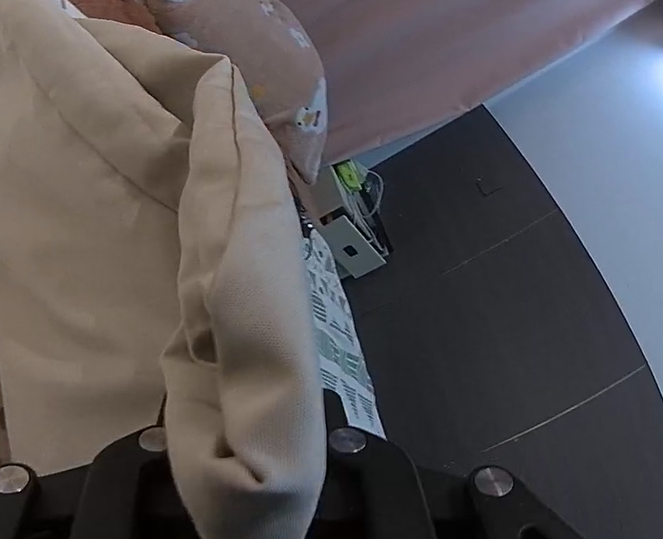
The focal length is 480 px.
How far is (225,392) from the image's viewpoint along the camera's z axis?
7.3 cm

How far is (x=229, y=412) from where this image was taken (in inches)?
2.78

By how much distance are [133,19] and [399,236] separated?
1534mm

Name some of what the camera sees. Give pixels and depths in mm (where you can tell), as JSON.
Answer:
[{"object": "pink pillow", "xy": [252, 50], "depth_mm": 1004}, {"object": "beige garment", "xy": [96, 197]}, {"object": "dark floor", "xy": [524, 322], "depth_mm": 1729}]

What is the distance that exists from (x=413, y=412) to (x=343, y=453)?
1.793 m

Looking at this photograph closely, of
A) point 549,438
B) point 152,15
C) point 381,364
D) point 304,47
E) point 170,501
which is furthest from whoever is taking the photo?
point 381,364

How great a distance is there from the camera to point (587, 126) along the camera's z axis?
1.914m

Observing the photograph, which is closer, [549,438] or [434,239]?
[549,438]

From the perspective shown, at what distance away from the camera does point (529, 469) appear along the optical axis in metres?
1.509

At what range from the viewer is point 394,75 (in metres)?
1.746

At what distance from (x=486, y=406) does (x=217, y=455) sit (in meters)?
1.774

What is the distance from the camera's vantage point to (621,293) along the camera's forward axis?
5.249ft

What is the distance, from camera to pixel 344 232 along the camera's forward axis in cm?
182.0

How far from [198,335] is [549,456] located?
1.766 metres

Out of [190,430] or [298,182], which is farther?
[298,182]

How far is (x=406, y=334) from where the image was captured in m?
1.912

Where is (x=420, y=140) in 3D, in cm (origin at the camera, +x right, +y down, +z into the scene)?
(45.2, -62.0, 227.9)

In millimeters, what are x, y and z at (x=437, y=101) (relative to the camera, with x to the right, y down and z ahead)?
(460, -680, 1880)
